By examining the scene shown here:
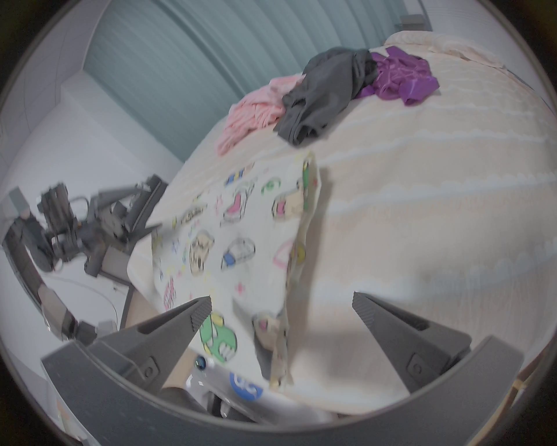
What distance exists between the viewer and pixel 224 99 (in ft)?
4.300

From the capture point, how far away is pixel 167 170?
6.414 ft

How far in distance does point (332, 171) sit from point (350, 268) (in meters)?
0.113

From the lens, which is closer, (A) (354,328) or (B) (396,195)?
(A) (354,328)

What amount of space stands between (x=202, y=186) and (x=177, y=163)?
2.422 metres

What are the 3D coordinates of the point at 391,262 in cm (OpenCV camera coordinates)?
(8.2, 2.8, 9.1)

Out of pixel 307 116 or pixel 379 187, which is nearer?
pixel 379 187

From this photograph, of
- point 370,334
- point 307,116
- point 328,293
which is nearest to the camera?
point 370,334

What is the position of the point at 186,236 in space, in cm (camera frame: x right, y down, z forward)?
(-13.0, 1.8, 19.2)

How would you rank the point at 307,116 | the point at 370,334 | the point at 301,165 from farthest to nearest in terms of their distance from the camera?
1. the point at 307,116
2. the point at 301,165
3. the point at 370,334

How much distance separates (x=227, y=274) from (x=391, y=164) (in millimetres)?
194

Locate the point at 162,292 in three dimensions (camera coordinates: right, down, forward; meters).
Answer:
(-0.176, 0.104, 0.180)

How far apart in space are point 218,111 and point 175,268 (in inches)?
77.40

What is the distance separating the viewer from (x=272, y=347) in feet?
0.282

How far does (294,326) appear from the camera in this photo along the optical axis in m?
0.105

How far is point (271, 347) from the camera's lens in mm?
86

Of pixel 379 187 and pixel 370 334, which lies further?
pixel 379 187

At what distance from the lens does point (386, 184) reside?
121 mm

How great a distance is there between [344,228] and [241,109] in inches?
19.11

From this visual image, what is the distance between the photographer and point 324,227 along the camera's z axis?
13.6 centimetres

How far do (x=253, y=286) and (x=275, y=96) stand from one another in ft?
1.206

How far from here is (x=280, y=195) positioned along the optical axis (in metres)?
0.135

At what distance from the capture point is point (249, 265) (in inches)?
4.67
